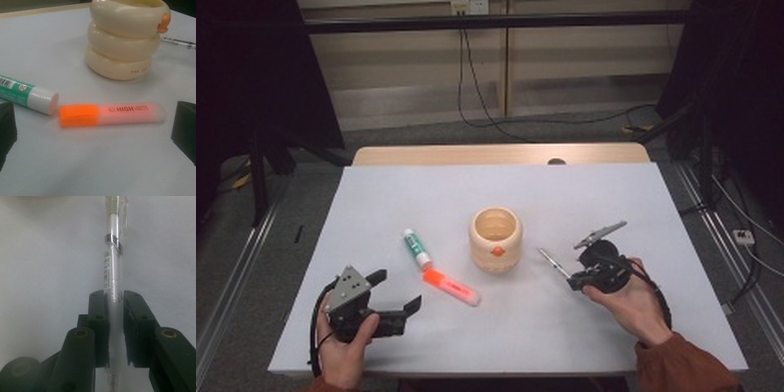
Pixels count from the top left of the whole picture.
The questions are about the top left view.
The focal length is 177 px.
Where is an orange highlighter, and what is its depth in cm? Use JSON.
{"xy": [112, 113], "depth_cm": 18.7}
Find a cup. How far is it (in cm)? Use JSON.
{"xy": [126, 37], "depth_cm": 21.1}
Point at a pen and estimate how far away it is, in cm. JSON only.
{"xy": [185, 45], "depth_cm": 29.4}
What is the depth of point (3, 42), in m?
0.310
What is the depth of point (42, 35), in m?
0.344
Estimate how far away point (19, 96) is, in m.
0.189
